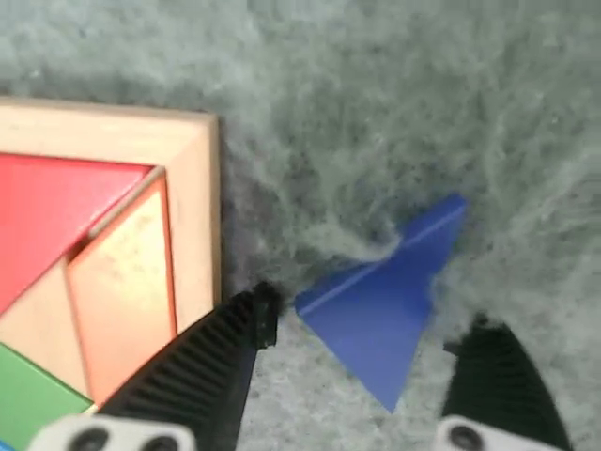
Between the dark blue triangle near (380,315) and the spot at pixel (148,161), the lens is nearest to the spot at pixel (148,161).
The spot at pixel (234,100) sits 9.7 cm from the camera.
The camera's distance to the spot at pixel (447,181) comes out to 10.4 cm.
From the viewpoint of this photo, the spot at pixel (374,244) is 11.0 cm away.
The camera's distance to the spot at pixel (95,14) comes out to 9.1 cm.
Measured from the camera, the spot at pixel (70,275) is 10.6 cm away.
